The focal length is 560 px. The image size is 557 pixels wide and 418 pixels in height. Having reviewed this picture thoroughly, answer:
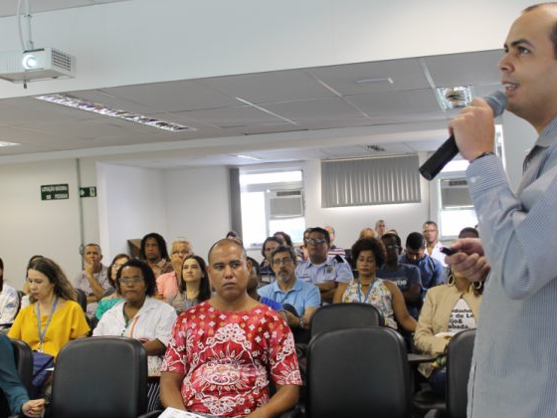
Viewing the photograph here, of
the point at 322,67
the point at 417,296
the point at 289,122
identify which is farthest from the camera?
the point at 289,122

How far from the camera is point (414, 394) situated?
10.8ft

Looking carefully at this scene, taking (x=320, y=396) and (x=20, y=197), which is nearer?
(x=320, y=396)

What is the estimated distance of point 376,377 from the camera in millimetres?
2539

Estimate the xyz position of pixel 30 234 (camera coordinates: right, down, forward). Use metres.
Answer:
(-4.44, 0.45, 9.98)

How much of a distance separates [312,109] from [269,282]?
87.6 inches

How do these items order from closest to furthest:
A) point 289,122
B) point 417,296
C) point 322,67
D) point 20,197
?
point 322,67 < point 417,296 < point 289,122 < point 20,197

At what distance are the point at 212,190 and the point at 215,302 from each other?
9474 millimetres

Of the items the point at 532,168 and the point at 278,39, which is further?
the point at 278,39

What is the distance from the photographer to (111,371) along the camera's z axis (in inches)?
105

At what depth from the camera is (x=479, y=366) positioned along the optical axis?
1013mm

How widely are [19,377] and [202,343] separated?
1.11 metres

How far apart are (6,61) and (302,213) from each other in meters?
8.21

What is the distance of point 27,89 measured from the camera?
4.93 m

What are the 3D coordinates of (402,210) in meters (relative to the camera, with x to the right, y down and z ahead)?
(2.43, 0.03, 11.01)

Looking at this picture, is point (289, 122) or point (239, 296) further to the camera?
point (289, 122)

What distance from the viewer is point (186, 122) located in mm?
6699

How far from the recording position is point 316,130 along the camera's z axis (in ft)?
25.7

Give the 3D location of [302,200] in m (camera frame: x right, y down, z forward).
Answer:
(0.51, -0.18, 11.82)

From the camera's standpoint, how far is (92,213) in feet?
31.6

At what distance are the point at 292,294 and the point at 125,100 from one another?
2.41 m

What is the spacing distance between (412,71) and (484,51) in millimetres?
695

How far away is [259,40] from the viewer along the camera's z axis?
440 cm
